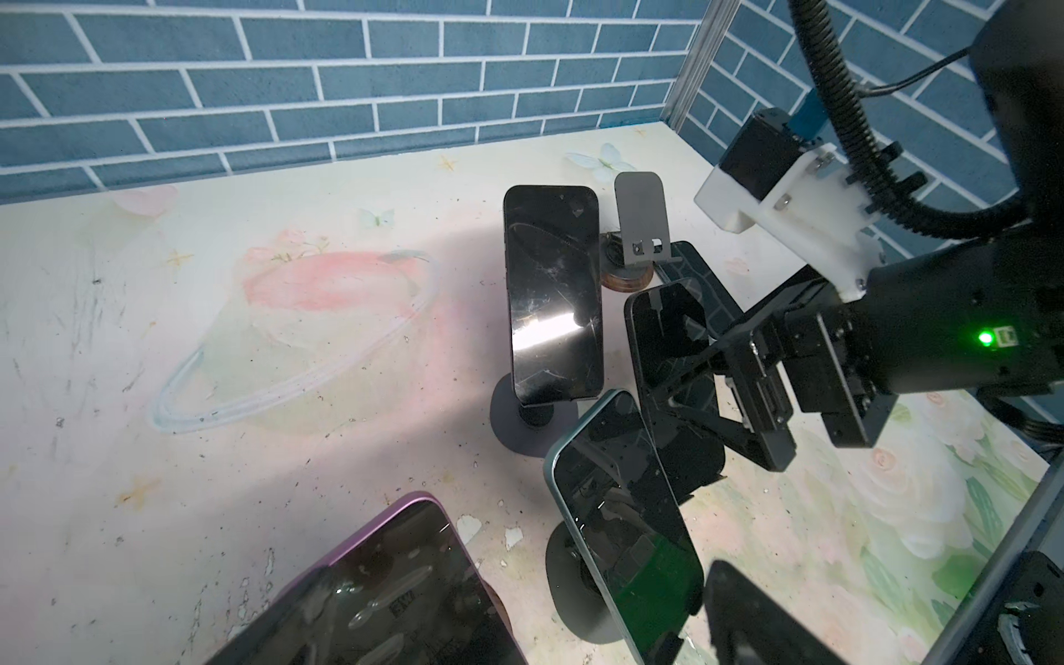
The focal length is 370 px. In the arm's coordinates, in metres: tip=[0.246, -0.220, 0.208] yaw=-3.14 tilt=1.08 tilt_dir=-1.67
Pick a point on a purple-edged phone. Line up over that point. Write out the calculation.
Purple-edged phone: pixel (393, 601)
Going straight down, the gripper lands at: (473, 608)
Gap right in the image ~ -0.035 m
Gap up in the image ~ 0.002 m
Image right, in the arm's axes = (cos(yaw), sin(yaw)) = (cos(-3.14), sin(-3.14)) = (-1.000, -0.002)
Image up, in the arm's axes = (-sin(yaw), cos(yaw)) = (0.002, -1.000)
Move = gap right * image right + gap up * image up = -0.035 * (-1.000, -0.002) + 0.002 * (0.002, -1.000) = (0.035, -0.002) m
Target = tip + move = (0.246, -0.220) + (0.035, -0.002) = (0.281, -0.222) m
Distance to move = sqrt(0.035**2 + (-0.002)**2) = 0.035 m
Lined up already (within 0.02 m)? 0.035 >= 0.02, so no
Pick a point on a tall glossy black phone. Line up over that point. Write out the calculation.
Tall glossy black phone: pixel (552, 215)
Going straight down, the gripper lands at: (473, 608)
Gap right in the image ~ 0.039 m
Gap up in the image ~ 0.225 m
Image right, in the arm's axes = (cos(yaw), sin(yaw)) = (cos(-3.14), sin(-3.14)) = (-1.000, -0.002)
Image up, in the arm's axes = (-sin(yaw), cos(yaw)) = (0.002, -1.000)
Move = gap right * image right + gap up * image up = 0.039 * (-1.000, -0.002) + 0.225 * (0.002, -1.000) = (-0.039, -0.225) m
Target = tip + move = (0.246, -0.220) + (-0.039, -0.225) = (0.207, -0.445) m
Distance to move = sqrt((-0.039)**2 + (-0.225)**2) = 0.228 m
Lined up already (within 0.02 m)? 0.228 >= 0.02, so no
